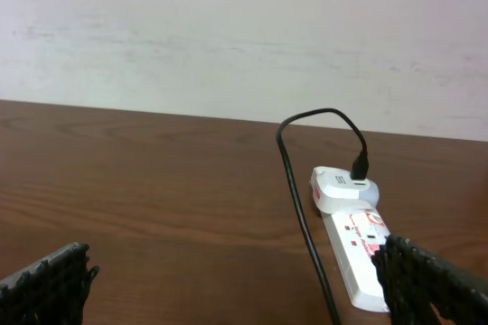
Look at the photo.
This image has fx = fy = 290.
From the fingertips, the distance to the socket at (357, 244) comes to 25.2 cm.
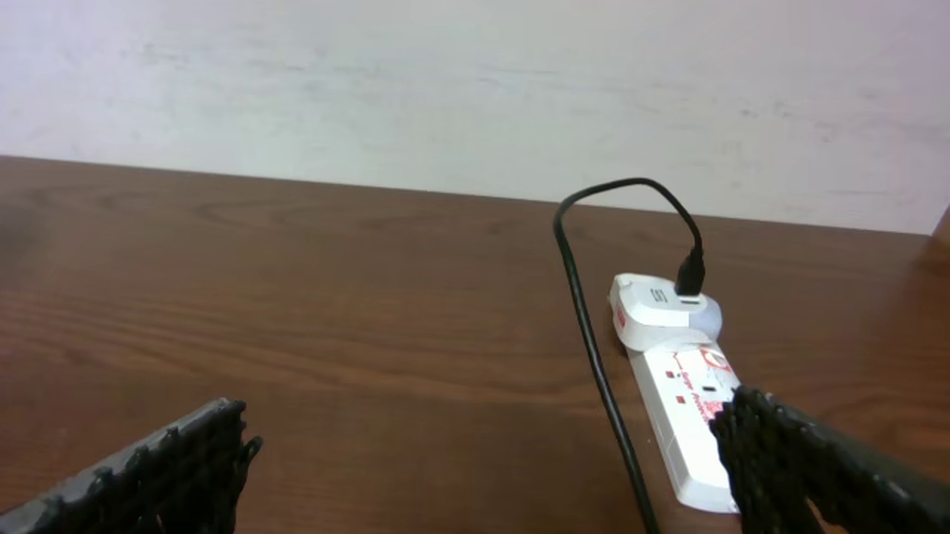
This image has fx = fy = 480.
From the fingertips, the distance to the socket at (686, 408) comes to 24.7 cm.
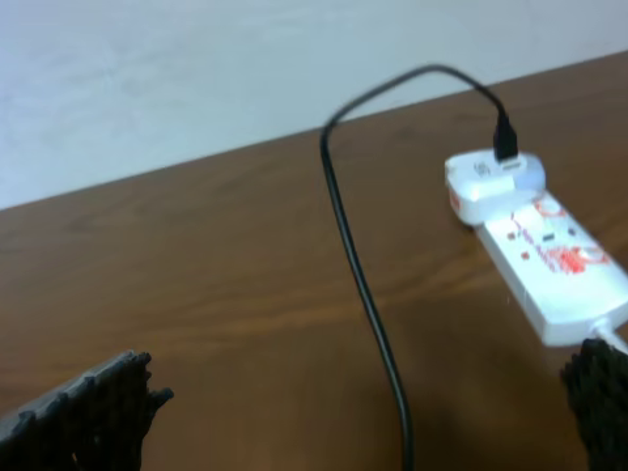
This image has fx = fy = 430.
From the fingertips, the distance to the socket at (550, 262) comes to 22.7 cm.
